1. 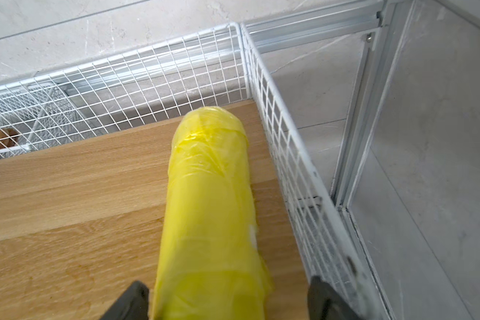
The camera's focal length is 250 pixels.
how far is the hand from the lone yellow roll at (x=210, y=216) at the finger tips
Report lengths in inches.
1.3 inches
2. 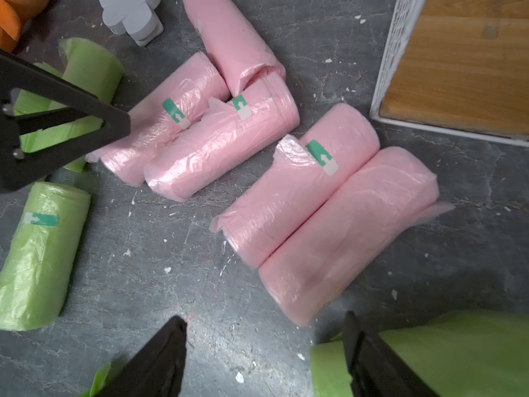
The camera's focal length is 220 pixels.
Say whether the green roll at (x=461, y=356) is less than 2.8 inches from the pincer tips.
nope
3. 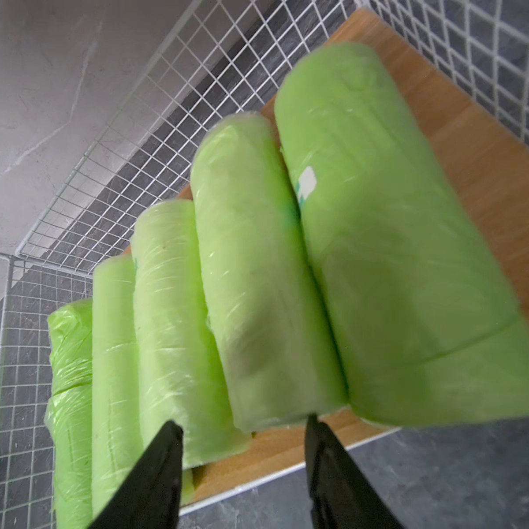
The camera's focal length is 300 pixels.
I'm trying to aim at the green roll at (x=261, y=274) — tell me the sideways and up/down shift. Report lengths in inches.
0.2 inches to the right / 1.4 inches up
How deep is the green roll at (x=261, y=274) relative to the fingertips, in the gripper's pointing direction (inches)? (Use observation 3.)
1.4 inches
